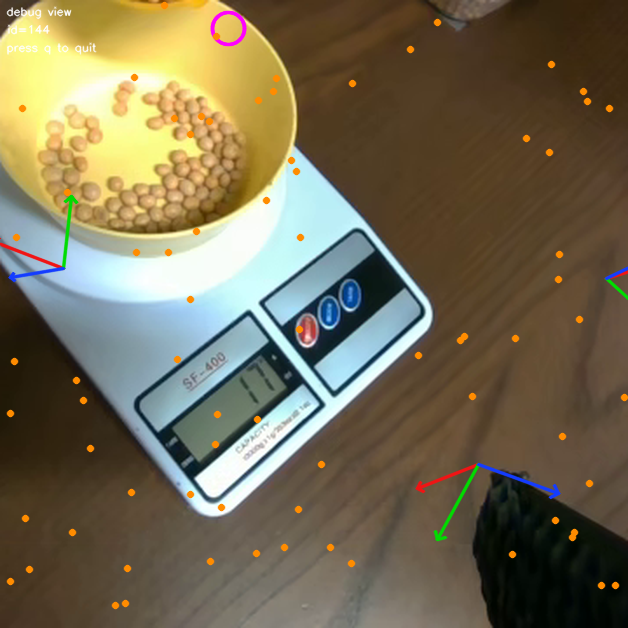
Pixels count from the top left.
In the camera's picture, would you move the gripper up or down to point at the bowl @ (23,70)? up
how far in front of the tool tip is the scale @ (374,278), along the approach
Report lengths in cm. 18.9 cm
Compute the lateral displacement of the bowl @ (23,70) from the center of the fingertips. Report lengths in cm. left 8.6 cm
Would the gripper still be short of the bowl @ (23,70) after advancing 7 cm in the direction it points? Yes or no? yes
